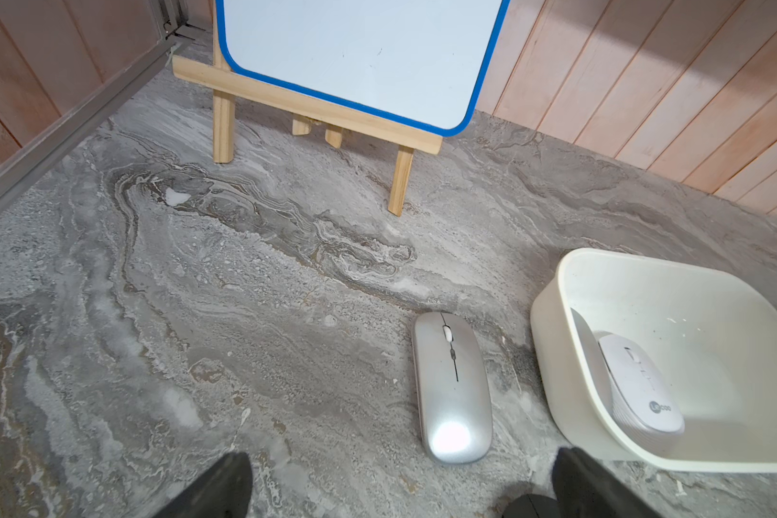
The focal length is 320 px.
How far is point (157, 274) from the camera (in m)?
0.25
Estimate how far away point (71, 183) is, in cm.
27.4
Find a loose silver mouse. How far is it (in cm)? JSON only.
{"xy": [450, 387], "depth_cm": 23.4}
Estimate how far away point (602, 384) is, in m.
0.26
